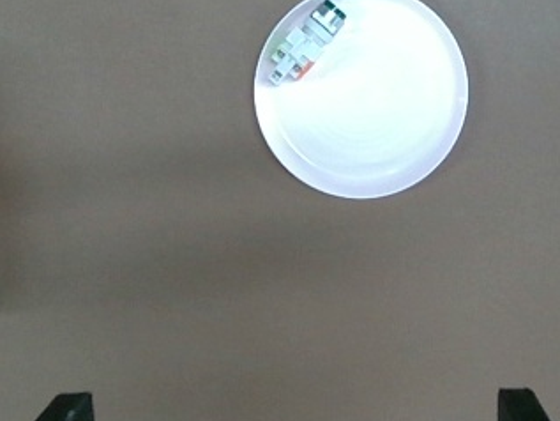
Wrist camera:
What distance is the pink plate at pixel (391,124) from the camera at, in mm? Return JSON.
Answer:
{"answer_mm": 595}
How far does point (158,131) lie from the point of view of this shot, in mm? Return JSON.
Answer:
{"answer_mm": 628}
Can you tell how far point (499,4) is from the camera, in mm? Return JSON.
Answer:
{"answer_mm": 565}
Work out how far point (310,43) is from the pink plate at pixel (391,124). Give it in mm. Return JSON.
Answer:
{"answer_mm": 104}
